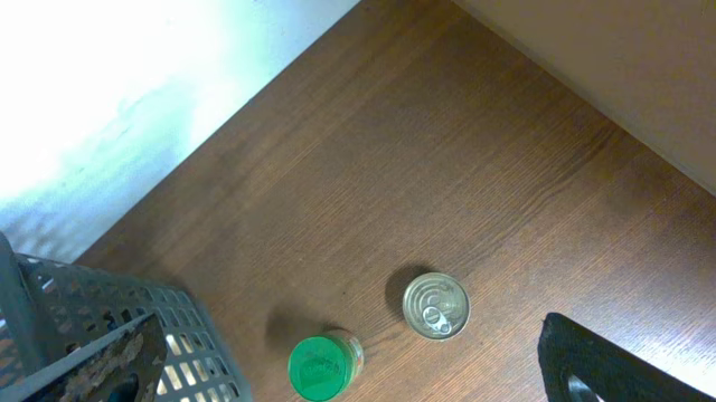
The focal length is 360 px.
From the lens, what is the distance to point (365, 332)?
1.501 feet

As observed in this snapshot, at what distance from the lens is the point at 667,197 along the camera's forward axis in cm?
41.3

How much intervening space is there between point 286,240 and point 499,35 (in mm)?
419

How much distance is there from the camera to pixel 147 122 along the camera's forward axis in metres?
0.494

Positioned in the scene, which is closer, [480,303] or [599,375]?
[599,375]

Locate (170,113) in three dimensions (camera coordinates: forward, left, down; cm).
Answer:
(50.9, 26.0, -12.2)

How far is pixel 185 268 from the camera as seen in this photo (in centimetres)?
54.3

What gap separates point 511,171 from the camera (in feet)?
1.516

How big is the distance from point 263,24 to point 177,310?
0.399 m

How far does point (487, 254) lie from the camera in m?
0.445

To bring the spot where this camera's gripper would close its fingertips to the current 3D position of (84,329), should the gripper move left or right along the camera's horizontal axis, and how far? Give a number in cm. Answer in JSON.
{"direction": "left", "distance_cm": 22.4}

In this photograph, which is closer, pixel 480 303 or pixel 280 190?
pixel 480 303

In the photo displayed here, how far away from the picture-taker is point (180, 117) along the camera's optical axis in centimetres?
52.6

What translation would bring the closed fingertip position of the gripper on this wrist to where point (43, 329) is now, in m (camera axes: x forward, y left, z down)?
(0.163, 0.223, 0.059)

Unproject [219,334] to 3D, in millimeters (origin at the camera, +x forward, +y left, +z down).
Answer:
(502, 187, 188)

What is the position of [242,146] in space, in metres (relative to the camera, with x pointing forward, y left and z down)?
(0.571, 0.177, -0.083)

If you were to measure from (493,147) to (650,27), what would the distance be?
0.636 feet

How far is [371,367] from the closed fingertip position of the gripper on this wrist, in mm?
391

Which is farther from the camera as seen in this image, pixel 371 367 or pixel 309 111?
pixel 309 111

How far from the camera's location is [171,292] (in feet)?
1.565

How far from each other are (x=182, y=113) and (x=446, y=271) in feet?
1.408

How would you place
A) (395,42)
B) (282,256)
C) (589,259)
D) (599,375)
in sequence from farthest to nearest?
(395,42)
(282,256)
(589,259)
(599,375)

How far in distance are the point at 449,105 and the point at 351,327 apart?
327mm

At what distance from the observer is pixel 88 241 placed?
0.586 metres

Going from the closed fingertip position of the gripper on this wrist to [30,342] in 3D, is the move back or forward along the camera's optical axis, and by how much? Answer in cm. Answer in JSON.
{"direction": "forward", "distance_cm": 14.8}

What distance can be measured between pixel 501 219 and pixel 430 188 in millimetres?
97

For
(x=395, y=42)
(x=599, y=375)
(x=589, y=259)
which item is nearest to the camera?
(x=599, y=375)
